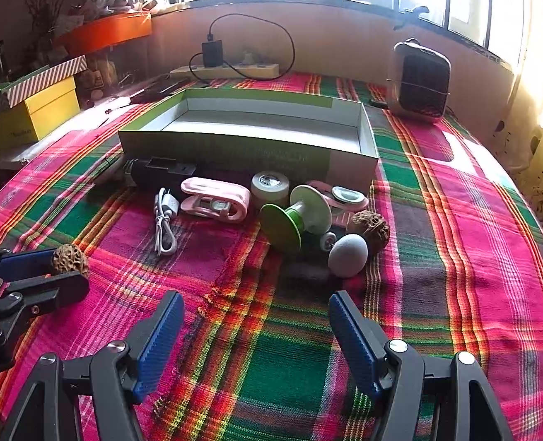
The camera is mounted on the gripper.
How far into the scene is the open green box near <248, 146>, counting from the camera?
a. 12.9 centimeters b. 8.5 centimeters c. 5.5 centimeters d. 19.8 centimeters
d.
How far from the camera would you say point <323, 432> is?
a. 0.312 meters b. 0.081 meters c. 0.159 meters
b.
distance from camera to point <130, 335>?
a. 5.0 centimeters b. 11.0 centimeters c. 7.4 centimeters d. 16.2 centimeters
c.
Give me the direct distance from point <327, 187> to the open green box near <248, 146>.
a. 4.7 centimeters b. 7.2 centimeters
b.
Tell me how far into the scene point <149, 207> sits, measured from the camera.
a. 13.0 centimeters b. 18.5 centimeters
b.
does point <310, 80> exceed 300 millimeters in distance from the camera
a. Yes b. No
a.
